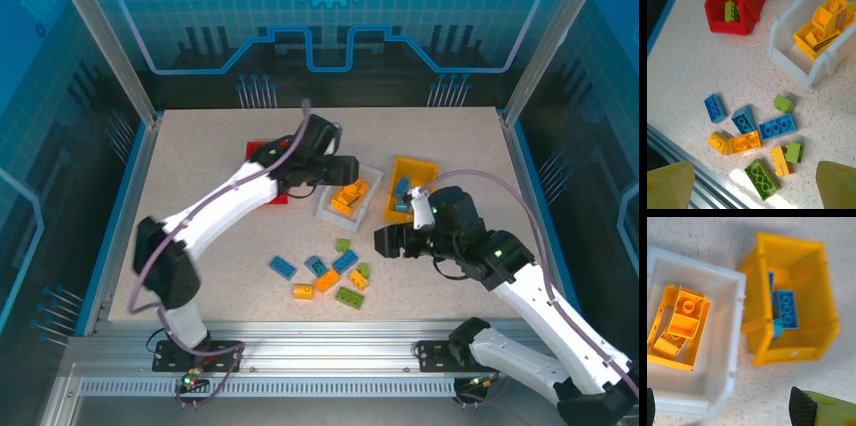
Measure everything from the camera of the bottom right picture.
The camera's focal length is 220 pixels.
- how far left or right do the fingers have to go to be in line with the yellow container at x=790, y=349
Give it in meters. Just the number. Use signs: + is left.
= -0.097
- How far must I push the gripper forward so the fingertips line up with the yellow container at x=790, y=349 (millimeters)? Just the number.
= 198
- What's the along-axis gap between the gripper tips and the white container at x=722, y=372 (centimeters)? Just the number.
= 13.5
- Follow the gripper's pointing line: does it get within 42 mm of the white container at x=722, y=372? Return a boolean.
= False
